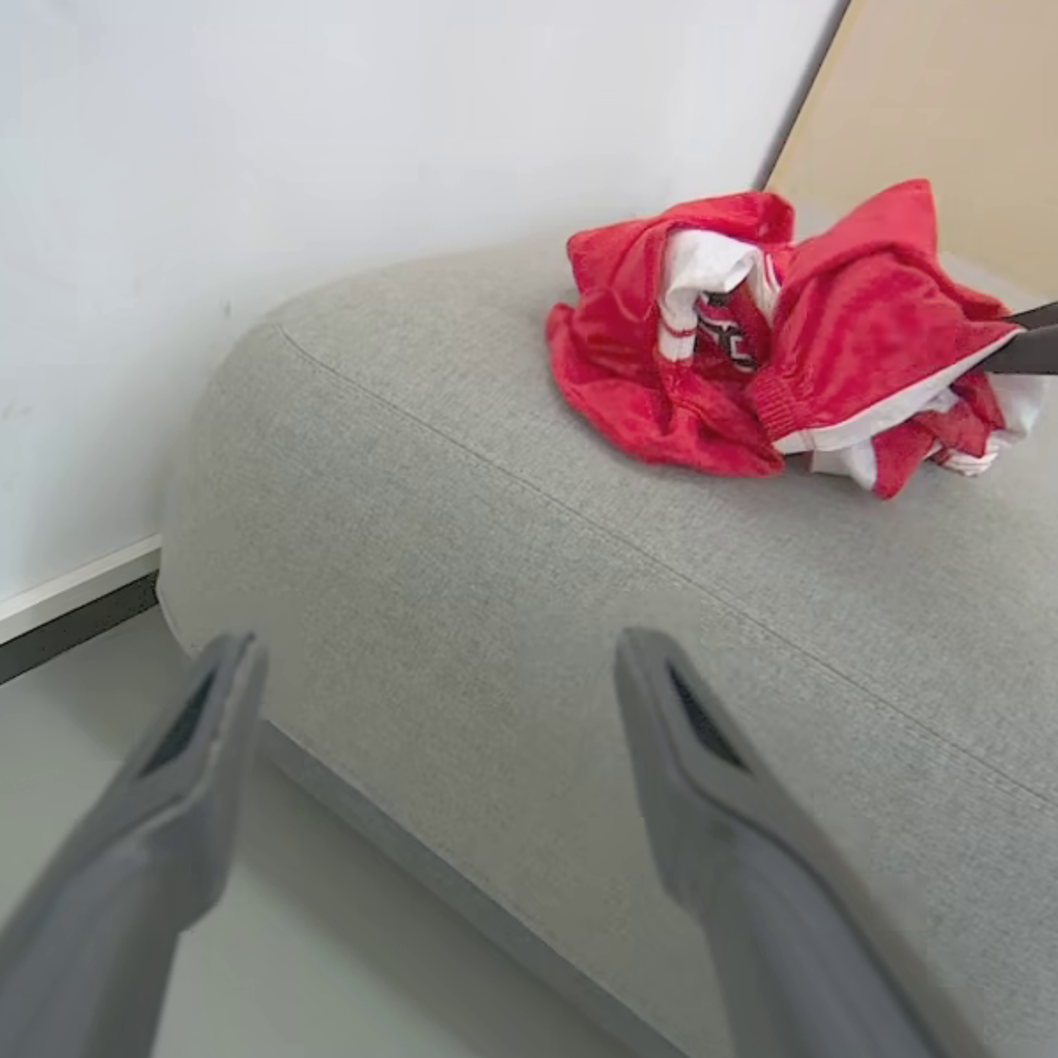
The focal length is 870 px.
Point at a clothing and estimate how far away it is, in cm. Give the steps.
Pixel: (759, 347)
Edges: (552, 364), (1015, 331)
Size in pixels = sqrt((1015 - 552)**2 + (364 - 331)**2) = 464 px
Real size ~ 20.9 cm
Distance = focal length * real size / size in pixels = 870 * 20.9 / 464 = 39.2 cm
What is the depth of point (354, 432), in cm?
44.8
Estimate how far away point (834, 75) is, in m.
1.357
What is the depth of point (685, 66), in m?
1.030
